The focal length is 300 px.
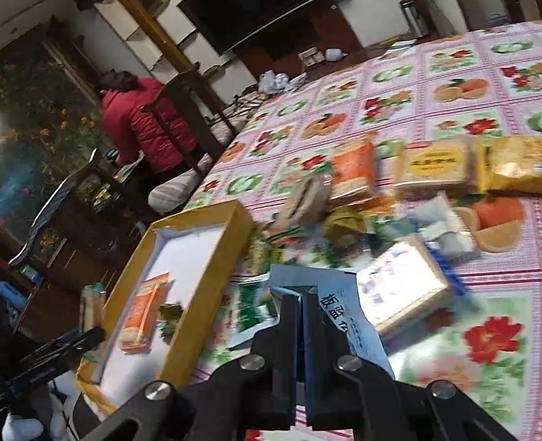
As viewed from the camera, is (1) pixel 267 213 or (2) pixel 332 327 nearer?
(2) pixel 332 327

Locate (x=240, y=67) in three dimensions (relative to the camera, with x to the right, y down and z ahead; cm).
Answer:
(-30.7, -142.1, 256.2)

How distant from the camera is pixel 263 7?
189.9 cm

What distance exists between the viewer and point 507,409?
0.346 ft

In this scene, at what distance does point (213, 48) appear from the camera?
2.347 metres

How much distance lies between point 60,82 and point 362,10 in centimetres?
301.5

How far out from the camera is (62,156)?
8.095 ft

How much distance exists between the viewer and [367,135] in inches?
15.09

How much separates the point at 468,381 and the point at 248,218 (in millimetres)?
312

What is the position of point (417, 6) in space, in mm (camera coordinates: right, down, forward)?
(934, -1445, 1457)

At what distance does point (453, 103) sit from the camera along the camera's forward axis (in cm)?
31.7

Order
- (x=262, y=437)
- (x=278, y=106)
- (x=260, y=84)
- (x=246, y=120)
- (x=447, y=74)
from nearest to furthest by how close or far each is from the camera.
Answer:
(x=262, y=437) → (x=447, y=74) → (x=278, y=106) → (x=246, y=120) → (x=260, y=84)

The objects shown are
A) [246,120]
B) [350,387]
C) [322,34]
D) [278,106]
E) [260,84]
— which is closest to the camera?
[350,387]

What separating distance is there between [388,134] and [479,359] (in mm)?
292

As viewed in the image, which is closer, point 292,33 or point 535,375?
point 535,375

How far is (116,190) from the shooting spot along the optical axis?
2.703 feet

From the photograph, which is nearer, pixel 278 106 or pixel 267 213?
pixel 267 213

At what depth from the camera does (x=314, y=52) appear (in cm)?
216.7

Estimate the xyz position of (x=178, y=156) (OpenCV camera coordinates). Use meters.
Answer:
(-0.461, -0.316, 1.423)

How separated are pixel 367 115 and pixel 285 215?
0.220 meters

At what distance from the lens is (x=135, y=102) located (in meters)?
1.260

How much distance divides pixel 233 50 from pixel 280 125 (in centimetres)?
229.3

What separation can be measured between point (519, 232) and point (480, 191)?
0.051 metres
